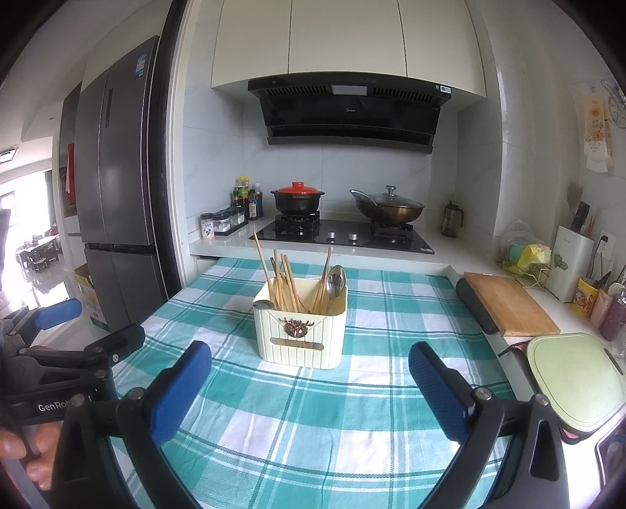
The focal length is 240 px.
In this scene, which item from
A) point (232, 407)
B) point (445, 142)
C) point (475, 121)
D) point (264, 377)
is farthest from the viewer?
point (445, 142)

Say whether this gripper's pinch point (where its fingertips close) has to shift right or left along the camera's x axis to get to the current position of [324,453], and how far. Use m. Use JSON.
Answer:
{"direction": "right", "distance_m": 0.021}

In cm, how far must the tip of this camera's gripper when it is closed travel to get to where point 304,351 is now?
30.7

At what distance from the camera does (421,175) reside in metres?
1.17

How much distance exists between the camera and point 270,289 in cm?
48.0

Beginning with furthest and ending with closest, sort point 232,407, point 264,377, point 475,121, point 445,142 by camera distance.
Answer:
point 445,142
point 475,121
point 264,377
point 232,407

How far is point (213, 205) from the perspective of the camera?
3.605 ft

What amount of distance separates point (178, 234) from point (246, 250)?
0.30 meters

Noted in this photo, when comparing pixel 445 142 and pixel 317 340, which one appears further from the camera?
pixel 445 142

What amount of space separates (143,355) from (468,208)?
1.39m

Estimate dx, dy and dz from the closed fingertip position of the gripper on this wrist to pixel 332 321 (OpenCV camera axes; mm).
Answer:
(37, 45, 253)

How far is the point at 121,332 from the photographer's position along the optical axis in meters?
0.12

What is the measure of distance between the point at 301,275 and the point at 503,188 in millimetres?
877

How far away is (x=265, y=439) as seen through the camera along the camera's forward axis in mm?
287

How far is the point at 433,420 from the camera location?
0.30 metres

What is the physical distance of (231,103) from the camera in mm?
1040

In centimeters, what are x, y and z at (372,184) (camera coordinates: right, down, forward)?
(35.6, -48.5, 125.4)

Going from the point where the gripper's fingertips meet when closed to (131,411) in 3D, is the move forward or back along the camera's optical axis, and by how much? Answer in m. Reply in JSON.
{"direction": "back", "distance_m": 0.072}

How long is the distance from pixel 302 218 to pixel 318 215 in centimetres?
12.1

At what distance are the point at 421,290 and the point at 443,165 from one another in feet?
2.89

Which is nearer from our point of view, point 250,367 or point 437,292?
point 250,367

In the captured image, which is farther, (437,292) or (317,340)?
(437,292)

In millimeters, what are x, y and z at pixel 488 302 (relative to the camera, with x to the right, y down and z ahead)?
(453, 80, 482)

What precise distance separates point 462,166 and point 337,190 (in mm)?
736

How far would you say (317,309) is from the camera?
49.1 centimetres

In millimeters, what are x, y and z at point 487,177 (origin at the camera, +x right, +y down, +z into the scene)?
(781, -407, 782)

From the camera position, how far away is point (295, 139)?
115.1 centimetres
